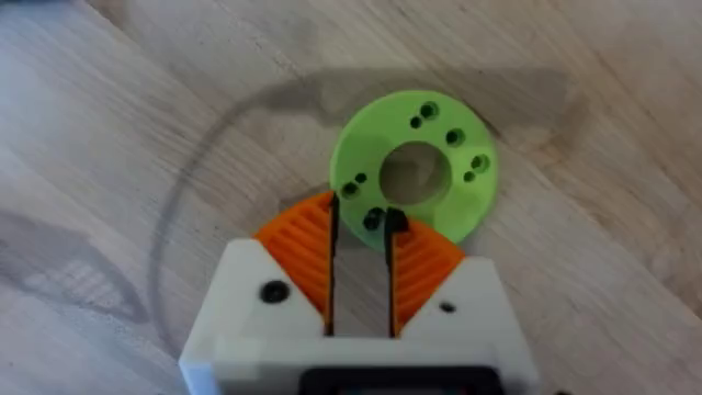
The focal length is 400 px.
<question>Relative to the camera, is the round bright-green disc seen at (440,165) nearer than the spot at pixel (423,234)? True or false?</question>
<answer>False.</answer>
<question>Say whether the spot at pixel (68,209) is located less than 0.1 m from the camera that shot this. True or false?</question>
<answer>False.</answer>
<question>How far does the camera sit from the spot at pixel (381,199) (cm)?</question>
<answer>Approx. 21 cm.</answer>
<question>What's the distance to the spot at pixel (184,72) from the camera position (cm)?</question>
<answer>Approx. 21 cm.</answer>
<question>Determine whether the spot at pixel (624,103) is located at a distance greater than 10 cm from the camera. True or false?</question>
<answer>True.</answer>
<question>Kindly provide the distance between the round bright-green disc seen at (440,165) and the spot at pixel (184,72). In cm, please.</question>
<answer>Approx. 15 cm.</answer>
